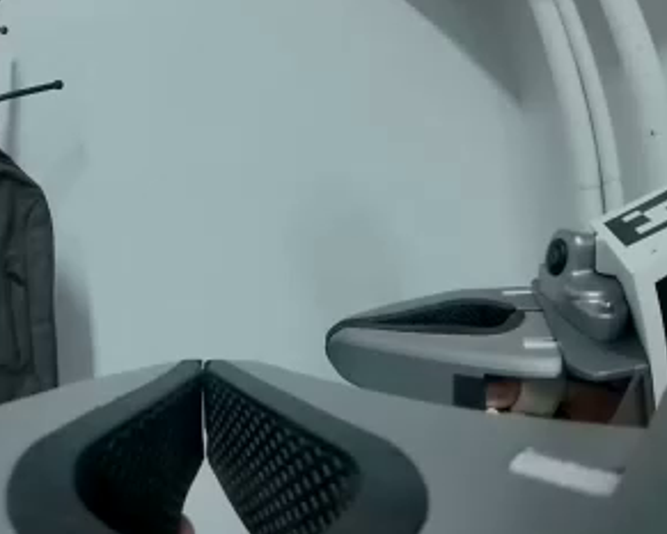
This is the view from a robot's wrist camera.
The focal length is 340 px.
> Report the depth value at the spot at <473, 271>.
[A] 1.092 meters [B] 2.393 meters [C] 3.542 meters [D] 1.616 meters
A
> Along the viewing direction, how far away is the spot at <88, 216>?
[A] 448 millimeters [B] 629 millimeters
B
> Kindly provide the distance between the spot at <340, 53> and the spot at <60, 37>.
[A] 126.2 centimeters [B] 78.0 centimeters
B
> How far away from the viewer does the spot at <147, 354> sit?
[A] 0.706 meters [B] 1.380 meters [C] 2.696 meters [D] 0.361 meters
A
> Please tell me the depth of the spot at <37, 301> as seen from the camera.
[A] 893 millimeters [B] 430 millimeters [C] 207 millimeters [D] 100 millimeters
B
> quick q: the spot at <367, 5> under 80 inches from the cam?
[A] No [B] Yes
B
